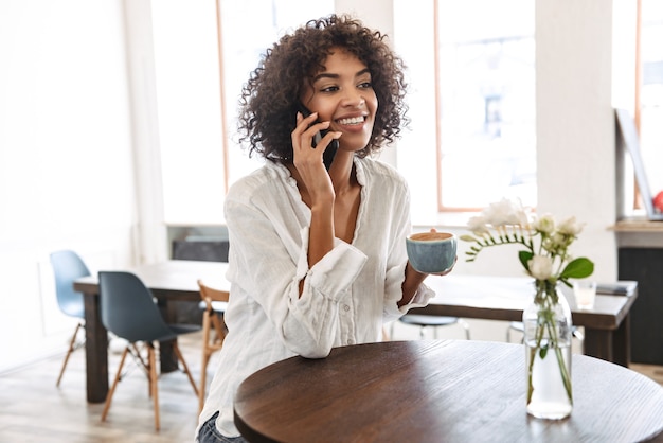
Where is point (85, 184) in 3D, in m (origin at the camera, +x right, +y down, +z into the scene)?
(-1.70, -0.25, 5.29)

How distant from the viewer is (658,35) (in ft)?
14.7

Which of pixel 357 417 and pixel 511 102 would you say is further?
pixel 511 102

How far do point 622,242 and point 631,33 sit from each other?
4.03 feet

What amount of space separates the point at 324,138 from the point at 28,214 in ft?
12.2

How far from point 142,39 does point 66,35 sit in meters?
0.66

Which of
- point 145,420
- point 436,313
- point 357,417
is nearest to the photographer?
point 357,417

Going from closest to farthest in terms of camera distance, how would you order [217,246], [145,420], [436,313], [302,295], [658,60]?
1. [302,295]
2. [436,313]
3. [145,420]
4. [658,60]
5. [217,246]

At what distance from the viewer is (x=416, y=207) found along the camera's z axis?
5.16 meters

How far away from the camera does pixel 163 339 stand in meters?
3.66

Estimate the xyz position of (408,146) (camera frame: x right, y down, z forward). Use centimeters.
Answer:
(50, -49, 503)

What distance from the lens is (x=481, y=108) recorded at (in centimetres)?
501

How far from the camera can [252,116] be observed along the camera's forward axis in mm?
1775

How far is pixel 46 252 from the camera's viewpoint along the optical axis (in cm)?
494

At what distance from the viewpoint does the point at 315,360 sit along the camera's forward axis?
155 centimetres

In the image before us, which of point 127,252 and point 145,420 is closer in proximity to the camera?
point 145,420

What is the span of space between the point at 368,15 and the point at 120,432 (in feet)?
9.51

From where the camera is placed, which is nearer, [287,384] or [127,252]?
[287,384]

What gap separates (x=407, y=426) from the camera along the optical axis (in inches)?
47.6

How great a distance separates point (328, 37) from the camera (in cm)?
168

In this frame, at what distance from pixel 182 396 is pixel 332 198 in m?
2.79

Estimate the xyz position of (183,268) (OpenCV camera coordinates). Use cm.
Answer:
(-84, 27, 434)

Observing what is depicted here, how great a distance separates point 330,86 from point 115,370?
344 cm
